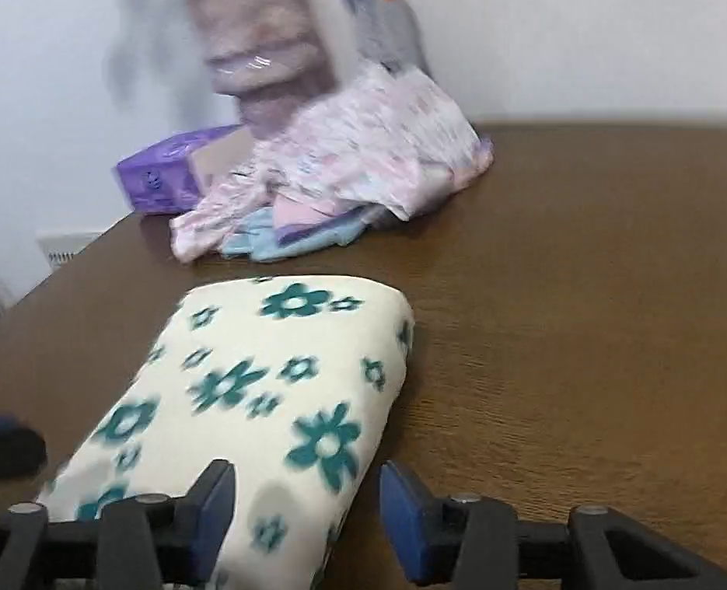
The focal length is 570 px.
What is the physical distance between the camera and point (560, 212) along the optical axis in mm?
412

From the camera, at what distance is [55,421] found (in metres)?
0.338

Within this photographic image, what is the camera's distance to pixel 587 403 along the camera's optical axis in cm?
25.5

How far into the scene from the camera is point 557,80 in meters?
0.585

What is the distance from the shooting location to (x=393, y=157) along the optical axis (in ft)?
1.518

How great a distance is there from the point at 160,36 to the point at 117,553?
88.6 cm

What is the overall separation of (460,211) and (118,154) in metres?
0.776

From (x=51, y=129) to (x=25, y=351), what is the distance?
80.5cm

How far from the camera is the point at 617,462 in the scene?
22.2 centimetres

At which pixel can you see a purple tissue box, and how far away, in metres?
(170, 173), 0.565 metres

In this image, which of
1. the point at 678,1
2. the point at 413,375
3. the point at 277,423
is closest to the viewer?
the point at 277,423

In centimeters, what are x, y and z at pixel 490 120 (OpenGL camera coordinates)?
(14.9, 20.4, -65.0)

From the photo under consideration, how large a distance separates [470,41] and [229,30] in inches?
10.47

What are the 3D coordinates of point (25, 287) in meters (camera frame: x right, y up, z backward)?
(-0.995, 0.036, -1.524)

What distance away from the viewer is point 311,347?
24.4cm

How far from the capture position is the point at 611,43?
1.746ft

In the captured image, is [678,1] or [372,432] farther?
[678,1]

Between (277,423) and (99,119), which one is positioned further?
(99,119)
